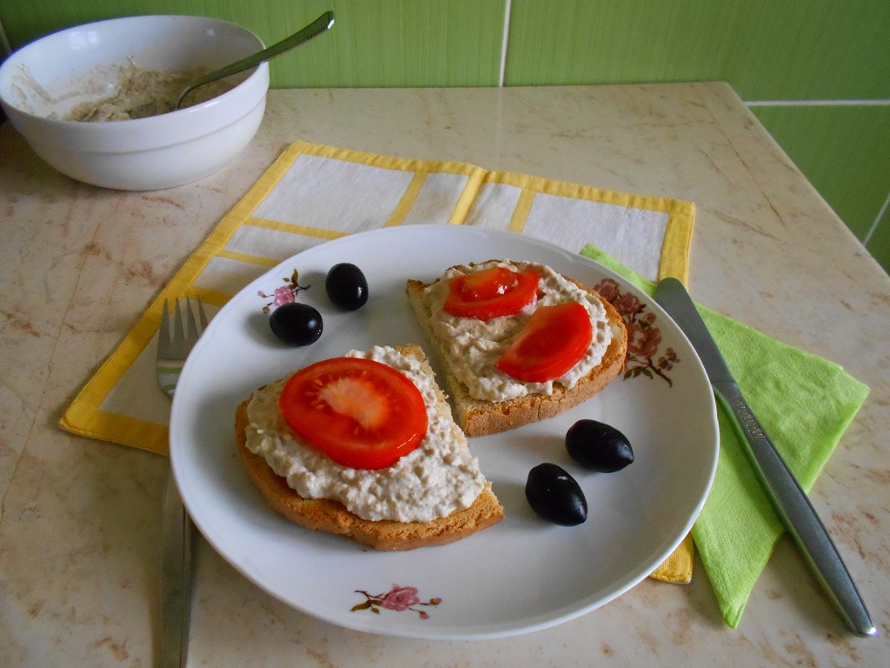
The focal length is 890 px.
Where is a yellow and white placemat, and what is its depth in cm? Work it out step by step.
Location: (349, 209)
Edge pixels: (65, 413), (693, 204)
Apparent span = sqrt((693 - 65)**2 + (413 - 204)**2) = 662 px
Real span ~ 40.3 cm
Depth = focal length * real span / apparent span = 890 * 40.3 / 662 = 54.2 cm
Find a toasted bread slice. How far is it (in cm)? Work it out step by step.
Location: (355, 524)
Edge pixels: (249, 473), (502, 518)
Apparent span = sqrt((502 - 249)**2 + (518 - 473)**2) = 257 px
Real span ~ 10.4 cm
Depth = focal length * real span / apparent span = 890 * 10.4 / 257 = 36.0 cm
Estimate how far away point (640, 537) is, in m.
0.36
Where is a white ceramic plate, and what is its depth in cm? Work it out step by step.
Location: (494, 555)
Edge pixels: (175, 412), (700, 502)
Apparent span = sqrt((700 - 175)**2 + (502 - 412)**2) = 533 px
Real span ~ 22.5 cm
Depth = focal length * real span / apparent span = 890 * 22.5 / 533 = 37.6 cm
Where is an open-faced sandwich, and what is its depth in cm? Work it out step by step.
Location: (366, 451)
Edge pixels: (243, 404), (502, 508)
Apparent span = sqrt((502 - 243)**2 + (508 - 404)**2) = 279 px
Real span ~ 11.5 cm
Depth = focal length * real span / apparent span = 890 * 11.5 / 279 = 36.7 cm
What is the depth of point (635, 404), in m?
0.42
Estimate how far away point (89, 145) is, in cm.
49.0
